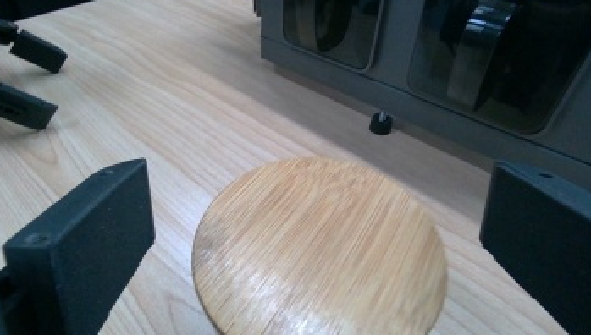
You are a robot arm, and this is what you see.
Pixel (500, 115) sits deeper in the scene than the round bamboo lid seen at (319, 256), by 11 centimetres.
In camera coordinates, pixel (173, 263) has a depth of 19 centimetres.
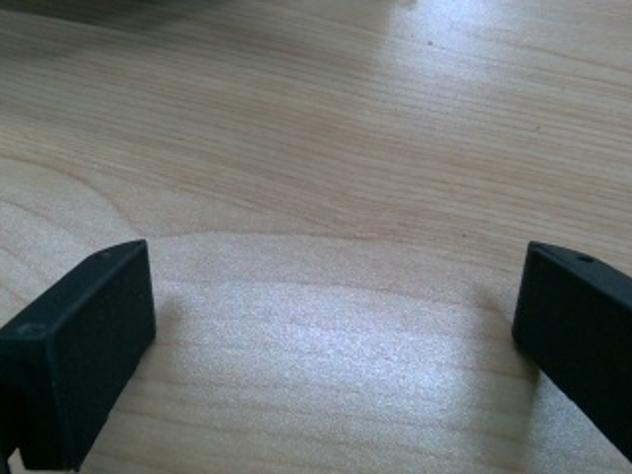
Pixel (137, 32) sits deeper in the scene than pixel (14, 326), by 9 centimetres.
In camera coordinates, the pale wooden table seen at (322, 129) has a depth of 13 centimetres.
